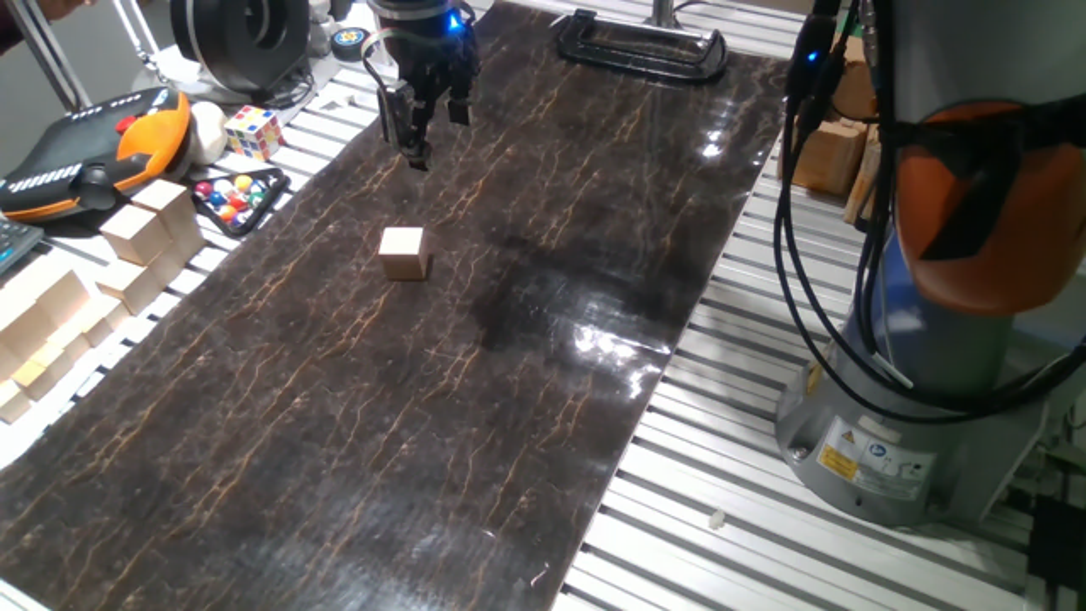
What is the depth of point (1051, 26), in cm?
43.7
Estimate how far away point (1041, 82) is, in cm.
44.8
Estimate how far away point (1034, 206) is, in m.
0.468
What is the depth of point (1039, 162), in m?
0.460
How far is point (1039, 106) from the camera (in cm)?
45.1
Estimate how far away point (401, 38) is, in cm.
71.5
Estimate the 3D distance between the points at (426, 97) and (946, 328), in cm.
50.2
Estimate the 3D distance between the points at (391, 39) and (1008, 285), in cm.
54.4
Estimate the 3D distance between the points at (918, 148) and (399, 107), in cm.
45.0
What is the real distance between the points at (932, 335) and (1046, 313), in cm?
7.4
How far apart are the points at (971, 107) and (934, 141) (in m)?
0.028
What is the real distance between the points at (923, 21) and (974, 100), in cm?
5.6
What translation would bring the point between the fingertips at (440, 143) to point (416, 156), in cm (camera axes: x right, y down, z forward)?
-1.8, 2.4, -4.7
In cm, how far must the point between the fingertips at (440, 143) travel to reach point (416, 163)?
5.6
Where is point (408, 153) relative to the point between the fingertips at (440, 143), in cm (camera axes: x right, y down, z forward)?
-2.6, 2.1, -5.0
